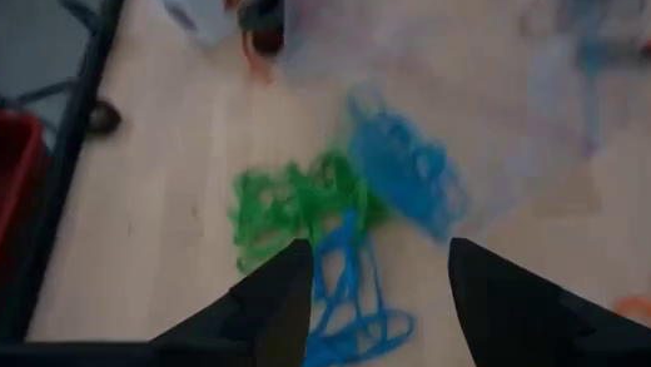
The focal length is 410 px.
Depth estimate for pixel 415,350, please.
around 9.9 in
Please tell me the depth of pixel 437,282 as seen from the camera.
around 10.4 in
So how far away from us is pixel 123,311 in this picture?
around 13.4 in
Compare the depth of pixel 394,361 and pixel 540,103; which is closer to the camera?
pixel 394,361
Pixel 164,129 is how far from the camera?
around 16.8 in
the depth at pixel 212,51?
around 18.0 in
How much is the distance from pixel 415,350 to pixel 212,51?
around 14.7 in
